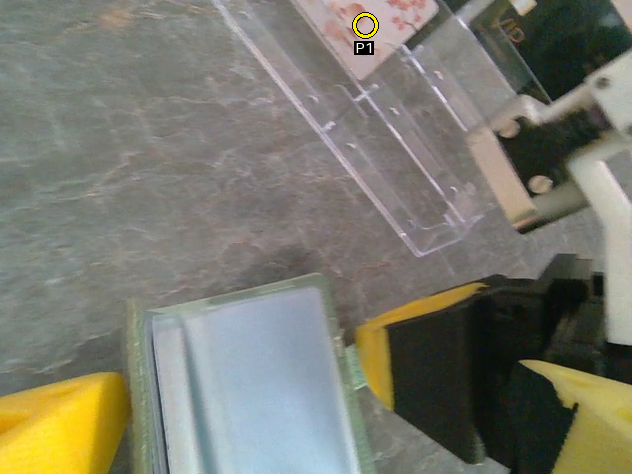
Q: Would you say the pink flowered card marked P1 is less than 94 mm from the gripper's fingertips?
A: Nope.
